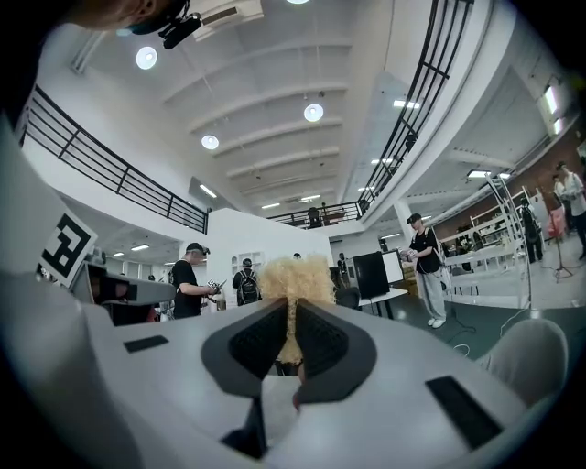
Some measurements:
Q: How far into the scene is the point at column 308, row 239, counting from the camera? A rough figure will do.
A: 3.7 m
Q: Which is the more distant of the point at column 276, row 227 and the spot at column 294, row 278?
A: the point at column 276, row 227
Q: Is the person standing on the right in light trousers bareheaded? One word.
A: No
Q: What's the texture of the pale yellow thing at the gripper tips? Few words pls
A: Fluffy and curly
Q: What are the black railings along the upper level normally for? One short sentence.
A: They keep people from falling off the upper level.
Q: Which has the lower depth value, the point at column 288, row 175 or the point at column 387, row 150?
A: the point at column 387, row 150
